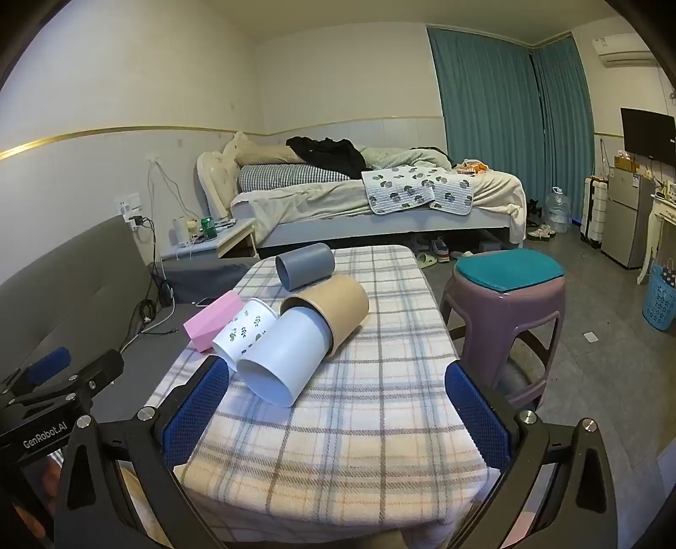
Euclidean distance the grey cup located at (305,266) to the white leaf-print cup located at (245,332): 0.207 m
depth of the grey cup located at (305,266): 0.476 m
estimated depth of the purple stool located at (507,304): 0.455 m
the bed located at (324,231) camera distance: 1.539 m
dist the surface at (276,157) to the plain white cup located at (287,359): 1.829 m
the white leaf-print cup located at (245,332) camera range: 0.297 m
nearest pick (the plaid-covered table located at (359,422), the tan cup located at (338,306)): the plaid-covered table
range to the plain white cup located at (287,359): 0.238 m
